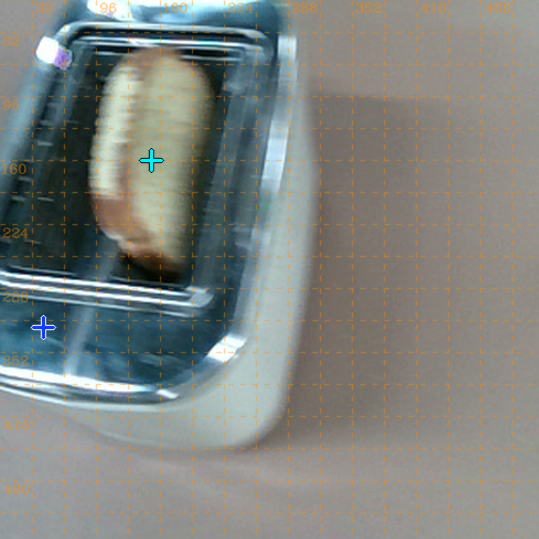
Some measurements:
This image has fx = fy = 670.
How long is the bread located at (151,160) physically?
About 0.110 metres

